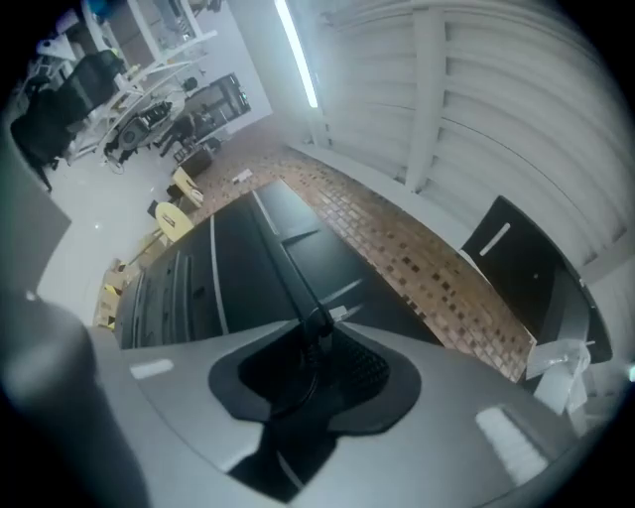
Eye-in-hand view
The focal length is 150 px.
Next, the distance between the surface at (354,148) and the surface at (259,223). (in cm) 173.9
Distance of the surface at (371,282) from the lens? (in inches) 7.8
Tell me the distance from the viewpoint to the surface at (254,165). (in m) 2.010
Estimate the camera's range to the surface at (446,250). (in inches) 31.1
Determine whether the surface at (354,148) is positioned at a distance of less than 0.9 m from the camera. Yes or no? No
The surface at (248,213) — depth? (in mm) 344
